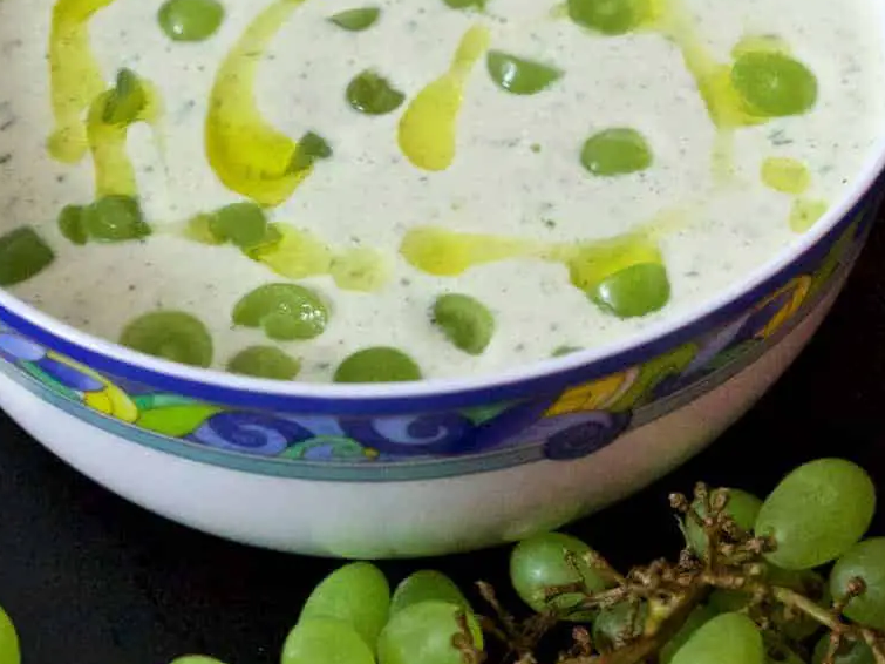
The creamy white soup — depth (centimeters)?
55.6

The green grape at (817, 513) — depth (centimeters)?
48.9

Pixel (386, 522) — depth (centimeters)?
50.2

